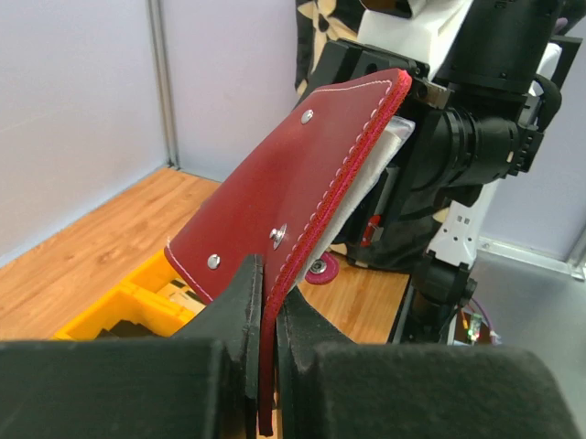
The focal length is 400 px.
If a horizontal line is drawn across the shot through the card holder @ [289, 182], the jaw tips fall below it.
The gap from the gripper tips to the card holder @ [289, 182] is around 0.035 meters.
